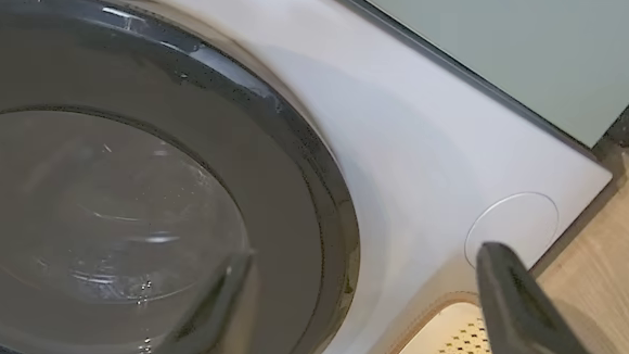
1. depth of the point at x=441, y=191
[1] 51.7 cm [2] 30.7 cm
[1]
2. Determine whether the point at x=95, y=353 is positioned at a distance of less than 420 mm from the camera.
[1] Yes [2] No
[2]
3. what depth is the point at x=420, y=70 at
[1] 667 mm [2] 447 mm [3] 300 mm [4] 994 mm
[2]
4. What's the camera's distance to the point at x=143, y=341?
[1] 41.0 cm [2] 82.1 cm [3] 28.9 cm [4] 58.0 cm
[4]
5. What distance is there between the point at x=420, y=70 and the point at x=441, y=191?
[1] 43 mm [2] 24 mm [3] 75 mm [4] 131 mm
[4]
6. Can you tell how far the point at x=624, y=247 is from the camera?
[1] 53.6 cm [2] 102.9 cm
[1]
